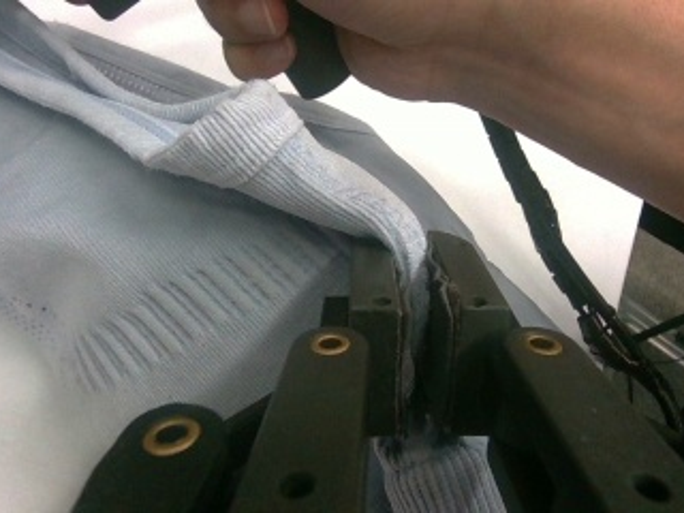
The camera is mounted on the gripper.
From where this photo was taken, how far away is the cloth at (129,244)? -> About 15.3 cm.
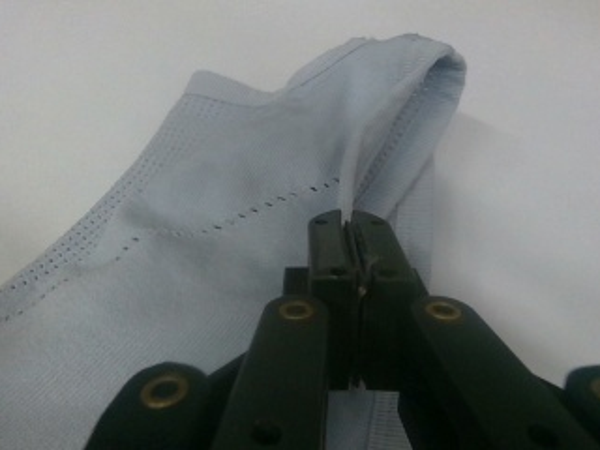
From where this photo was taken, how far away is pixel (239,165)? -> About 17.8 cm.
